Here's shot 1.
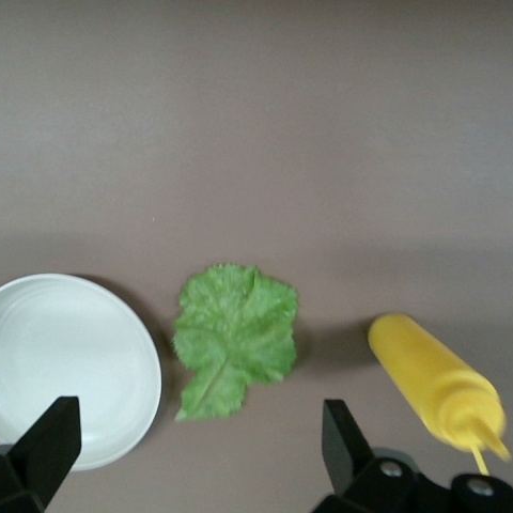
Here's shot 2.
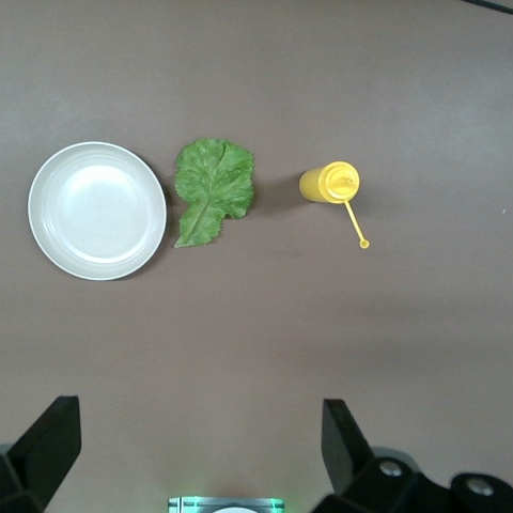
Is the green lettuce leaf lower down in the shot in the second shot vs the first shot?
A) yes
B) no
B)
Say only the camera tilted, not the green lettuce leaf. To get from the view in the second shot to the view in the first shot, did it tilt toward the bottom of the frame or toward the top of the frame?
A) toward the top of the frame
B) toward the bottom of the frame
A)
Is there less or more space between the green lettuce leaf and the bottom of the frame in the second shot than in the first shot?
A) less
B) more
B)
